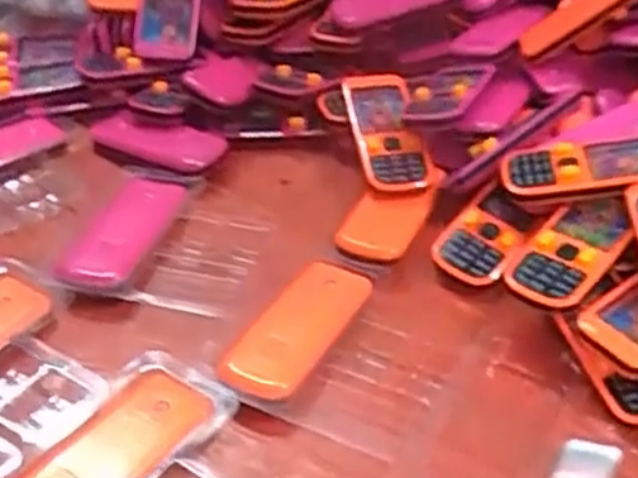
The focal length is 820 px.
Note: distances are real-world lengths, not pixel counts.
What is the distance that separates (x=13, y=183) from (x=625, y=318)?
395 mm

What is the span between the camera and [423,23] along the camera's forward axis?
22.74 inches

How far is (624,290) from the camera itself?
1.376ft

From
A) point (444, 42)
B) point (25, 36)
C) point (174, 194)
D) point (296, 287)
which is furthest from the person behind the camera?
point (25, 36)

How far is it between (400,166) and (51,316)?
226 mm

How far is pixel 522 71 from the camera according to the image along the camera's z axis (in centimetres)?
57.4

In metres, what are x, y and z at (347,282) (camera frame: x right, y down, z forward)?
(0.017, 0.025, 0.474)

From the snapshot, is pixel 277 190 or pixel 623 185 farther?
pixel 277 190

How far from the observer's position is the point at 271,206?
55.4 centimetres

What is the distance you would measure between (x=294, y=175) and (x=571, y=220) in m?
0.201

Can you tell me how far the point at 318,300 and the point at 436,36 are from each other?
243mm

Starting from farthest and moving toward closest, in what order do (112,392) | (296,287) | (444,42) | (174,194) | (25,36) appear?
1. (25,36)
2. (444,42)
3. (174,194)
4. (296,287)
5. (112,392)

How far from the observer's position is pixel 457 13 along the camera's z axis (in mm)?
609

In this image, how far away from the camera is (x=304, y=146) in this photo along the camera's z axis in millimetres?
579

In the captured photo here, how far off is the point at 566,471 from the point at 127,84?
406 mm

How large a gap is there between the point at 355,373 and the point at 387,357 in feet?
0.070

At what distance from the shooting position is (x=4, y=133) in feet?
1.929

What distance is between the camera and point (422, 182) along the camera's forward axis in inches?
19.92

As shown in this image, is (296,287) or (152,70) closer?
(296,287)

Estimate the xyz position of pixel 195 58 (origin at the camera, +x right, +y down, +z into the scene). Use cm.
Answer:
(-8.4, -12.4, 57.3)

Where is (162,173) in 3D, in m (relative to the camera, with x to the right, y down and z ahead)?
(-0.103, -0.043, 0.552)

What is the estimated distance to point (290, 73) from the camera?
591 mm

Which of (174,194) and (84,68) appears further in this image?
(84,68)
